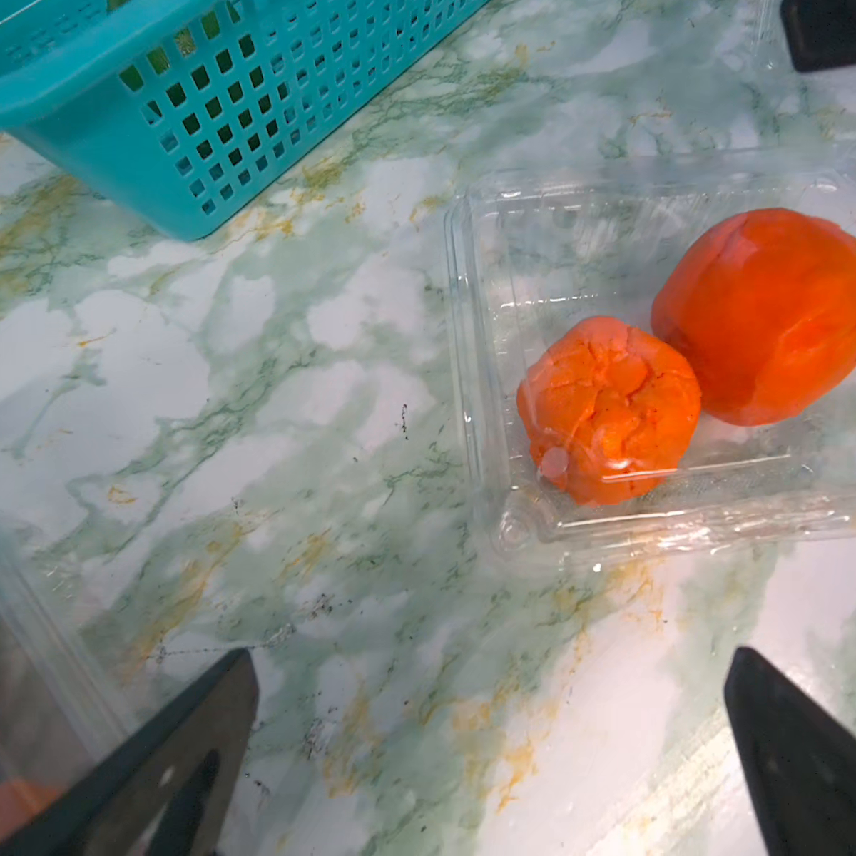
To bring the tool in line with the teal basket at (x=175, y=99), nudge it left.
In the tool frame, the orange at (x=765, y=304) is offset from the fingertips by 94 millimetres to the right, 43 millimetres up and 93 millimetres forward.
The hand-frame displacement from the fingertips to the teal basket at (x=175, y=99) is 113 millimetres to the left, 101 millimetres up and 142 millimetres forward.
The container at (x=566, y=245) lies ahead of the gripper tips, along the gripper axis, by 190 millimetres.
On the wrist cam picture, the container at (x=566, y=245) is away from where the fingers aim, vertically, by 44 millimetres up.
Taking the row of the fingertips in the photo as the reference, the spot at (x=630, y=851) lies below it.
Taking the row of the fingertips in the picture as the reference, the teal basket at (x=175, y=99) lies above it.
